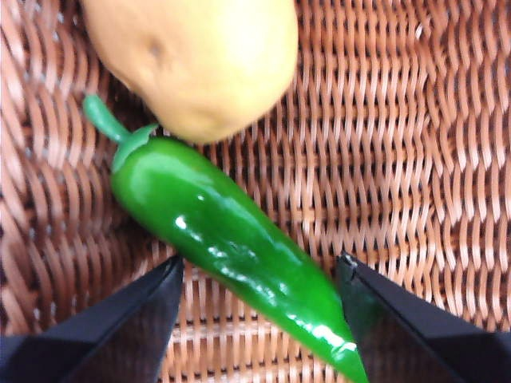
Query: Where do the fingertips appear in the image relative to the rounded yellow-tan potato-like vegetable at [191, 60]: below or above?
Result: below
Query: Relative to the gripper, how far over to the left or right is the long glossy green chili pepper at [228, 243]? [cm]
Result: left by 1.1
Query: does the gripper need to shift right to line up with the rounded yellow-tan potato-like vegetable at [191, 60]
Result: no
